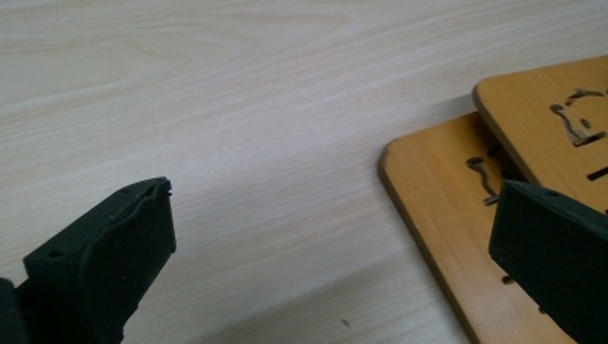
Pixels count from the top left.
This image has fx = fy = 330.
Point column 396, row 213 is how far from the camera?
Answer: 5.8 inches
Point column 557, row 35 is how far from the camera?
Answer: 8.5 inches
Point column 202, row 50 is how far from the camera?
Answer: 6.8 inches
